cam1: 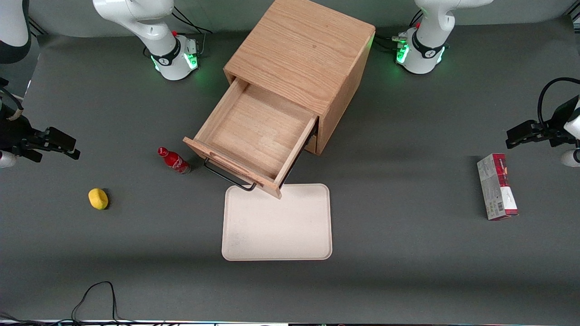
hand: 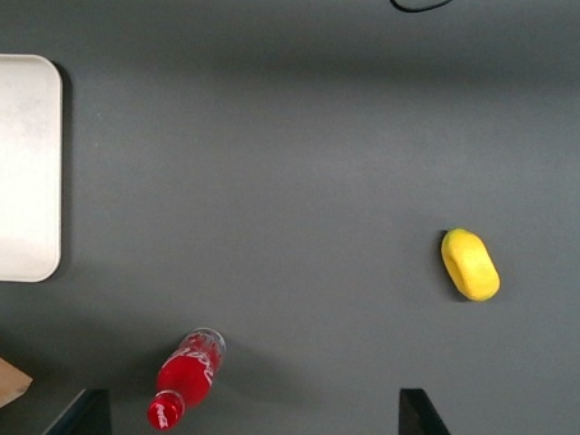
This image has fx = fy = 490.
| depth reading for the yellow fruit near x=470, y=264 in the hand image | 21.1 inches |
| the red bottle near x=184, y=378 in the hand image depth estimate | 18.3 inches |
